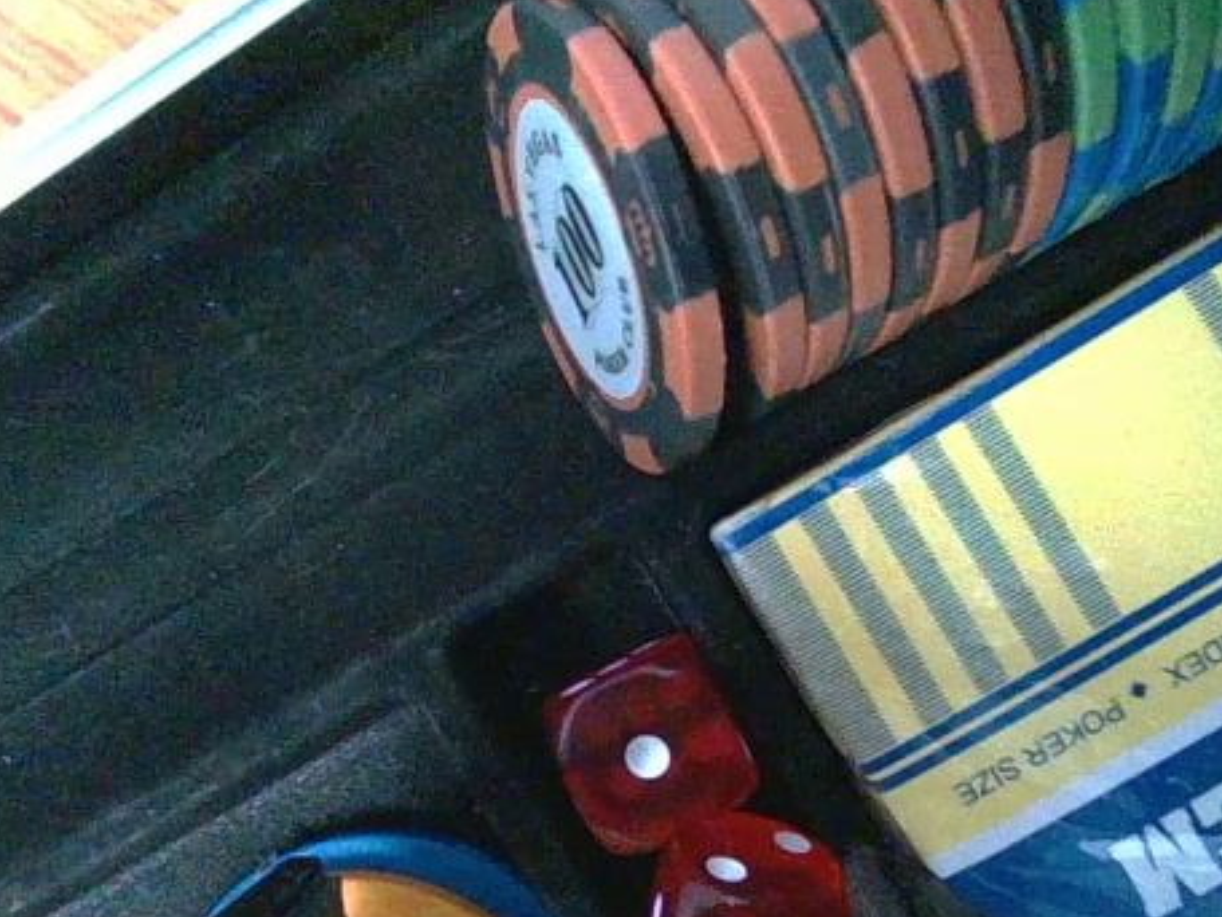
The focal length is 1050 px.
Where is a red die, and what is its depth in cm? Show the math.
Position in the image: (647, 741)
Opposite edges: (570, 789), (725, 708)
Size in the image = sqrt((725 - 570)**2 + (789 - 708)**2) = 175 px
Physical size ~ 1.6 cm
Distance = focal length * physical size / size in the image = 1050 * 1.6 / 175 = 9.6 cm
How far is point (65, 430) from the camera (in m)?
0.105
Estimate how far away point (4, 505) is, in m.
0.107
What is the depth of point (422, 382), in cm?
11.0
